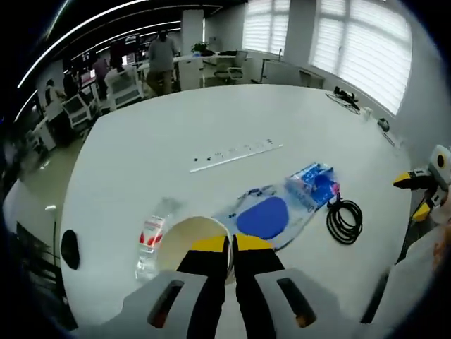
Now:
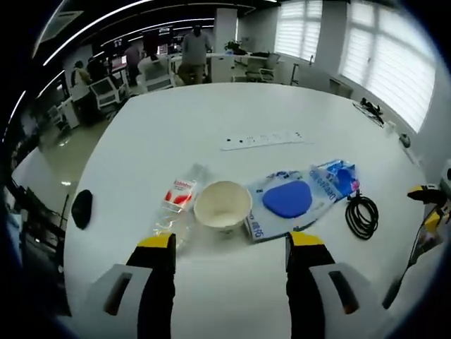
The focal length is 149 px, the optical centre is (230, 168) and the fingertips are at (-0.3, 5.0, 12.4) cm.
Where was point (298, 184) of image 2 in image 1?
[273, 201]
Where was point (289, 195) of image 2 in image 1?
[264, 215]
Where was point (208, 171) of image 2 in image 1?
[178, 200]
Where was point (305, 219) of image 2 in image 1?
[283, 238]
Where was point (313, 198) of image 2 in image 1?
[290, 212]
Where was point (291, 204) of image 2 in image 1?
[267, 224]
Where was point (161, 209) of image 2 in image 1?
[138, 249]
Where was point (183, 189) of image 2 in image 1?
[154, 229]
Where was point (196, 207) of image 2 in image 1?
[165, 249]
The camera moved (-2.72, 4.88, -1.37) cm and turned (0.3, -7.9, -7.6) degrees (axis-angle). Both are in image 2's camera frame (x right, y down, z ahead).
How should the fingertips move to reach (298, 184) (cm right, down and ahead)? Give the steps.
Same point in image 1: (273, 201)
Lens distortion: small
Corrected for the turn = (273, 201) rotated by (-0.3, 7.9, 7.6) degrees = (291, 211)
Shift in y = 211 − 184 = 27 px
Pixels from centre = 211 − 168 = 43 px
Depth = (focal length × move down − pixels from centre × move ahead) / shift = (149 × 4.88 − 43 × (-1.37)) / 27 = (727.12 − (-58.91)) / 27 = 786.03 / 27 = 29.1 cm
Right of the camera ≈ 14.3 cm
Down from the camera ≈ 3.4 cm
From the fingertips = (right, down, depth) − fingertips = (14.3, 3.4, 29.1) − (-0.3, 5.0, 12.4) = (14.6, -1.6, 16.7) cm
Would the fingertips close on that exact spot? no
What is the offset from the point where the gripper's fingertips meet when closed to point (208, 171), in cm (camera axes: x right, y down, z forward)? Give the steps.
Same point in image 1: (178, 200)
Lens distortion: small
Corrected for the turn = (178, 200) rotated by (-0.3, 7.9, 7.6) degrees = (196, 194)
Shift in y = 194 − 171 = 23 px
Pixels from centre = 194 − 168 = 26 px
Depth = (focal length × move down − pixels from centre × move ahead) / shift = (149 × 4.88 − 26 × (-1.37)) / 23 = (727.12 − (-35.62)) / 23 = 762.74 / 23 = 33.2 cm
Right of the camera = (x − centre x) × depth / focal length = (208 − 230) × 33.2 / 149 = -4.9 cm
Down from the camera = (y − centre y) × depth / focal length = (171 − 168) × 33.2 / 149 = 0.7 cm
From the fingertips = (right, down, depth) − fingertips = (-4.9, 0.7, 33.2) − (-0.3, 5.0, 12.4) = (-4.6, -4.3, 20.8) cm
Would the fingertips close on that exact spot? no
